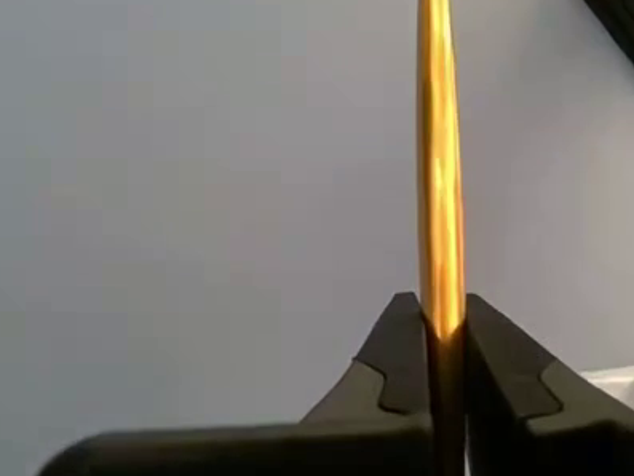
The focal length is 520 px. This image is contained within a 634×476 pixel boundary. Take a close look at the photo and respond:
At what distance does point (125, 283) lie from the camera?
19.1 cm

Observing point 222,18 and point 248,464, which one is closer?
point 248,464

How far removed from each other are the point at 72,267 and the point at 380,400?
0.496 feet

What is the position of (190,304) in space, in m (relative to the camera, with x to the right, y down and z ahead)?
(-0.046, 0.025, 0.200)

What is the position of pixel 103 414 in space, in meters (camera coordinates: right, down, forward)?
(-0.069, 0.058, 0.178)

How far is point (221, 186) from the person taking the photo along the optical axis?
0.711ft

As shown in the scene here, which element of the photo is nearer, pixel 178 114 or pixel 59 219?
pixel 59 219

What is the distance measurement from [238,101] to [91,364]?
11.9cm

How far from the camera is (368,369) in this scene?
0.072 m

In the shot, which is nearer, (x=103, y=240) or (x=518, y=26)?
(x=103, y=240)

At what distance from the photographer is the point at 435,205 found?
0.305 feet

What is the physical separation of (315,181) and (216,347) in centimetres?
8.5

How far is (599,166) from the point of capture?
1.176 ft

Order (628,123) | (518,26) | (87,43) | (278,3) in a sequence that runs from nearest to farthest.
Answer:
(87,43) < (278,3) < (518,26) < (628,123)

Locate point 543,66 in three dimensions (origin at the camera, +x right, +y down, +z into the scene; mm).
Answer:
(162, -123, 354)

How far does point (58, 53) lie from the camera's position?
0.657 ft

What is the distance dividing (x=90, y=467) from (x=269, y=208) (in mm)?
189

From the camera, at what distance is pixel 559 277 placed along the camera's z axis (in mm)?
307

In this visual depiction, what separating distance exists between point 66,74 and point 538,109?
11.00 inches

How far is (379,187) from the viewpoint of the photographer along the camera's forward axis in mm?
256

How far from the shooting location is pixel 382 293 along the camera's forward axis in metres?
0.241

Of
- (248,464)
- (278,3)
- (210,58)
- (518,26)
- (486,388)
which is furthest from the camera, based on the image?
(518,26)

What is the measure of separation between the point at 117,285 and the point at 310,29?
0.153 meters
